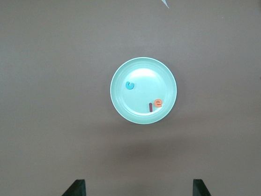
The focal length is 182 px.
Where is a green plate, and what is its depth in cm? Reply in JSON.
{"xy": [141, 72], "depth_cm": 54.7}
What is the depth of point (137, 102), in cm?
56.3
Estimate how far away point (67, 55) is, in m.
0.541
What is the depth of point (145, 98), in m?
0.561
